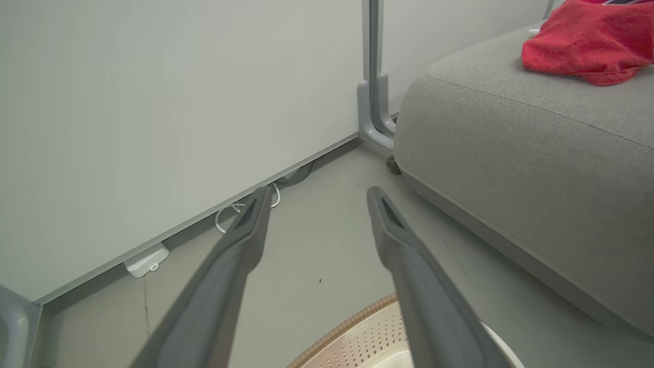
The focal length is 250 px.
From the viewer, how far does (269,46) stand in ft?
1.763

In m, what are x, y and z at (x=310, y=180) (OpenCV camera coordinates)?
(-0.054, 0.014, 0.805)

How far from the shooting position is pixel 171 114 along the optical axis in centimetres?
49.0

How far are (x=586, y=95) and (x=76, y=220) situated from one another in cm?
87.9

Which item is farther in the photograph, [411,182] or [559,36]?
[411,182]

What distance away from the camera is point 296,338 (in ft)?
1.530

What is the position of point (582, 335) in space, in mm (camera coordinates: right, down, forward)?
(441, 277, 406)

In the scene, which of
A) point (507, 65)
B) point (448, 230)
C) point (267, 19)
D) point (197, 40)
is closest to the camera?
point (507, 65)

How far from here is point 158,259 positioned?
0.625 metres

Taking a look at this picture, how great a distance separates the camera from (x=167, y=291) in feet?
1.871

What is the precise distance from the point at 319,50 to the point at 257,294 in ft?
1.924

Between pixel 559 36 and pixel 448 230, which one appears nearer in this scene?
pixel 559 36

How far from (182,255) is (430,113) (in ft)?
2.240

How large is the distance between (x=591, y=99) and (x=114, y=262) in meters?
0.928

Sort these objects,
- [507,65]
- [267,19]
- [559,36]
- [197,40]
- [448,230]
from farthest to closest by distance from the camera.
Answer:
[448,230], [267,19], [197,40], [507,65], [559,36]

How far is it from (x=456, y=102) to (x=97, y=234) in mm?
759

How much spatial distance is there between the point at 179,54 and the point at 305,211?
1.521 ft

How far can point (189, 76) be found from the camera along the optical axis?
478 mm

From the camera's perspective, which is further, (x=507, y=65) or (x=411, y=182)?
(x=411, y=182)

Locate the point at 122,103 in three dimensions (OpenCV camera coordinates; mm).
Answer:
(-368, -129, 435)

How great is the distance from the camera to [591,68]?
31.7 cm

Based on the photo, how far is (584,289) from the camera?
1.140 ft

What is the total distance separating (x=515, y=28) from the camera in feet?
3.528
